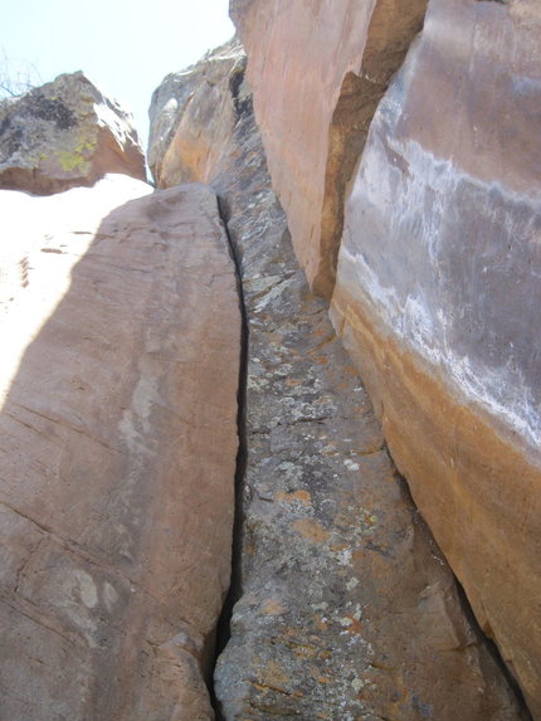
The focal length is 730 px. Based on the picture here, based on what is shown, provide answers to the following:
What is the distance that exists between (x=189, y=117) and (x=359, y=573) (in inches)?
243

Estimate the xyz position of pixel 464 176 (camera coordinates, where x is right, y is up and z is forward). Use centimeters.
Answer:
(62, 59, 234)

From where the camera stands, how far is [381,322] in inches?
121

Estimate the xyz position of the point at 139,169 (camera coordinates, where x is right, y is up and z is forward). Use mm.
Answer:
(-1387, 2017, 7707)

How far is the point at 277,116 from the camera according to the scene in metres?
5.15

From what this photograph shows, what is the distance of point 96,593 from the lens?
237 centimetres

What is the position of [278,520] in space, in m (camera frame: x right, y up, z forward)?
(0.03, -0.62, 2.83)

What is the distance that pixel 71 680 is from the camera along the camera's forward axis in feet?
7.01

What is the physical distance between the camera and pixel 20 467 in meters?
2.61

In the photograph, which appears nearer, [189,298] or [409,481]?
[409,481]

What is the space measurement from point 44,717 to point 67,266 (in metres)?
2.50

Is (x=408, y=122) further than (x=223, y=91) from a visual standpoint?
No

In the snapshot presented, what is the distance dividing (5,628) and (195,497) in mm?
880

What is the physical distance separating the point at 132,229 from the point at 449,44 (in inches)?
98.5

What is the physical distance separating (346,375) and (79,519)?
141 cm

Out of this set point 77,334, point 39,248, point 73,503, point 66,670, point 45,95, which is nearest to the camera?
point 66,670

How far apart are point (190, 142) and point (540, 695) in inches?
259

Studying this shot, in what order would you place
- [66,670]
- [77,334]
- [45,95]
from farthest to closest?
1. [45,95]
2. [77,334]
3. [66,670]

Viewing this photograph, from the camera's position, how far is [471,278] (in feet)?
7.52

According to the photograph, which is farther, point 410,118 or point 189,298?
point 189,298

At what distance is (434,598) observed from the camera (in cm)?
254

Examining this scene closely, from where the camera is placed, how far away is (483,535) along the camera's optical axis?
232 cm

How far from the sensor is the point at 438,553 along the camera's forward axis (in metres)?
2.69
